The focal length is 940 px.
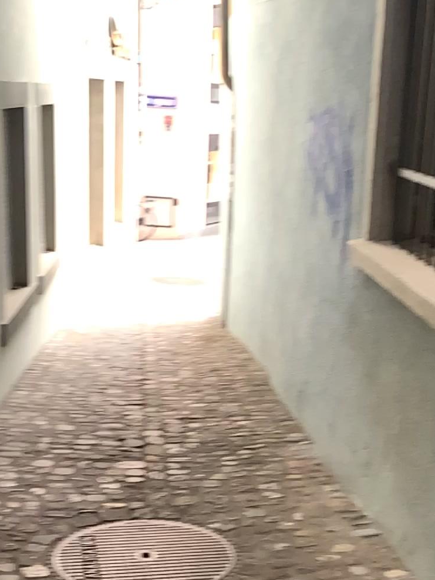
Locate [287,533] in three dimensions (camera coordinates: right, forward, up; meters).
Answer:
(0.28, 3.72, -0.98)

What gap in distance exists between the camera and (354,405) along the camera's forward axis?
13.6 feet

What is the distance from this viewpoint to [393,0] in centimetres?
410

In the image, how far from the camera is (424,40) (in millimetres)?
4090

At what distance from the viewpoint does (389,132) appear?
164 inches

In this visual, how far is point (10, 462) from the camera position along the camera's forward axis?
4426mm

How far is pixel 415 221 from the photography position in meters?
3.97

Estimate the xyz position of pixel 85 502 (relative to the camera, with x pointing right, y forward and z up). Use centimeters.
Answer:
(-56, 400, -91)

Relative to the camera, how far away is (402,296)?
3.15 meters

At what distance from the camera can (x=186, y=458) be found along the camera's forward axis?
465 centimetres

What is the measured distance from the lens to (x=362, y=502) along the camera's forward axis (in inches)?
156
